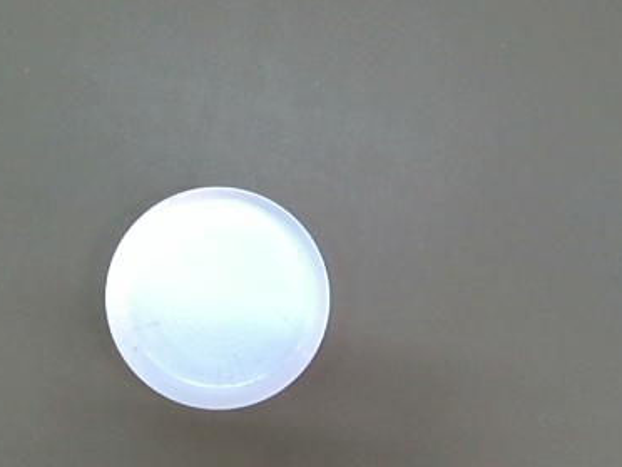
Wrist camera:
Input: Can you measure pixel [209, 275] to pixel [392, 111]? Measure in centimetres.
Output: 20.6cm
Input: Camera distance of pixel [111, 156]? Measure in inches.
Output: 21.2in
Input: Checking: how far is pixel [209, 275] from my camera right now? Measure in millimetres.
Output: 541mm
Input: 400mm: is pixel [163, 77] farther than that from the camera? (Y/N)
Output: Y
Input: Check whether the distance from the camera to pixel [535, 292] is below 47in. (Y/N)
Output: Y
